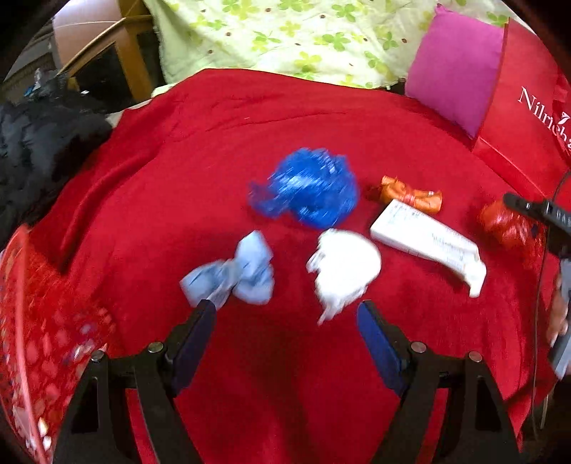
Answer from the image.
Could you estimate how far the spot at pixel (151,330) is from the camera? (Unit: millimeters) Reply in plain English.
From the viewpoint of this photo, the spot at pixel (151,330) is 172 mm away.

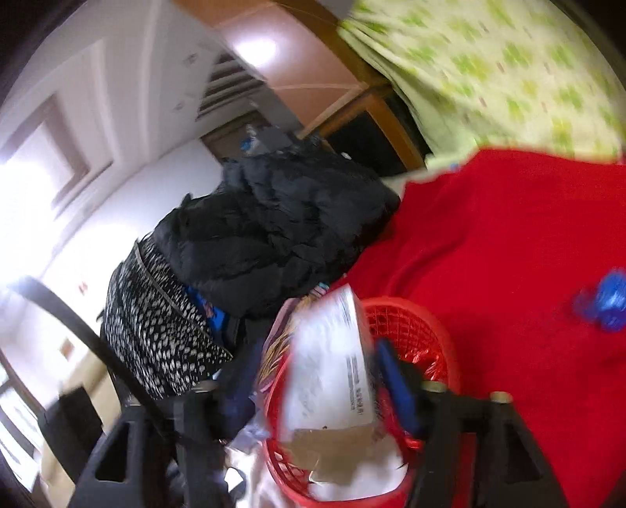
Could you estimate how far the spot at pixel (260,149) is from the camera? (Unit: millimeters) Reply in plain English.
From the viewpoint of this photo, the spot at pixel (260,149) is 3986 mm away.

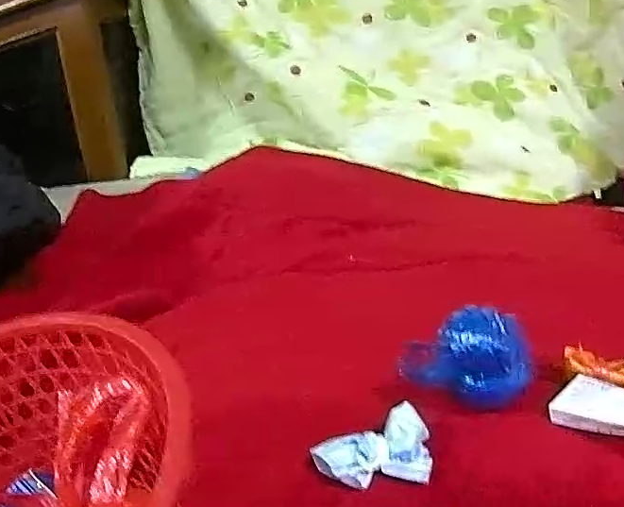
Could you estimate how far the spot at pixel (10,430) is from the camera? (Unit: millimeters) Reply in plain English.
From the viewpoint of this photo, the spot at pixel (10,430) is 335 mm away.

